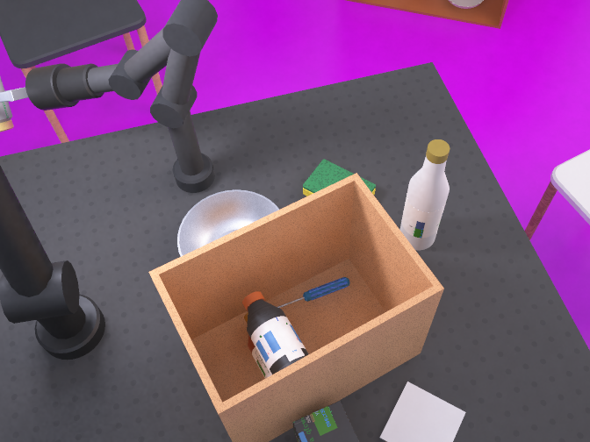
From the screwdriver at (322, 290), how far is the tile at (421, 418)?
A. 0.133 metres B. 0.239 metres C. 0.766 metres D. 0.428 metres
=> B. 0.239 metres
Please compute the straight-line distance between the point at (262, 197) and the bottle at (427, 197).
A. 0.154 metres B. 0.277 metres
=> B. 0.277 metres
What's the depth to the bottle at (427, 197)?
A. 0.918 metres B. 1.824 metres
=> A. 0.918 metres
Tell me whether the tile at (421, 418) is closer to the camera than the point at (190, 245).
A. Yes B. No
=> A. Yes
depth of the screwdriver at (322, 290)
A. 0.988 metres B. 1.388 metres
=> A. 0.988 metres
